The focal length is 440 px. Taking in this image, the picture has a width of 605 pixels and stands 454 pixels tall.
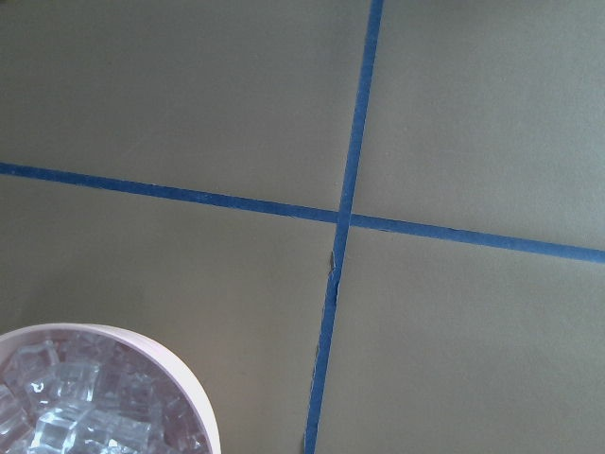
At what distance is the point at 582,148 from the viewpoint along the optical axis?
0.35 meters

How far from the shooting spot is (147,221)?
372 millimetres

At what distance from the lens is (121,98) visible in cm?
37.7

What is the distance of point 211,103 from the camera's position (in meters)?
0.37

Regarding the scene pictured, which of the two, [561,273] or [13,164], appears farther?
[13,164]

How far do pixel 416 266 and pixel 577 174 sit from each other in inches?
5.91

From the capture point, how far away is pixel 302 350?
362 mm

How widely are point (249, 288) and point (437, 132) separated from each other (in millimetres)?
203

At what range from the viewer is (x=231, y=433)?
0.36 m

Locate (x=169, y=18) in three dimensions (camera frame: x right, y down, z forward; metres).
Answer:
(-0.116, -0.179, 0.377)

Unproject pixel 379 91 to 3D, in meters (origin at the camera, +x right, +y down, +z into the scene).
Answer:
(0.063, -0.112, 0.365)

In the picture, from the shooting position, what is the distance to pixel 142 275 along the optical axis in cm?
37.1

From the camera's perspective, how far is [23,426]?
1.040 feet

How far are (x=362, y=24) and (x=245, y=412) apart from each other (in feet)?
1.11

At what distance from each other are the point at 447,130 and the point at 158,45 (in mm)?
256

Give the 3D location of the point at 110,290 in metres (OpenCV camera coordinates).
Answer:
(-0.165, 0.056, 0.372)

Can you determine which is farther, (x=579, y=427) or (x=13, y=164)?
(x=13, y=164)

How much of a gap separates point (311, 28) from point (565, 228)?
26.7cm

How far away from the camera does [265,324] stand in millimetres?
364

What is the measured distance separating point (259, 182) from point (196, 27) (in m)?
0.14

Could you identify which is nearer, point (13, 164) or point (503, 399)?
point (503, 399)
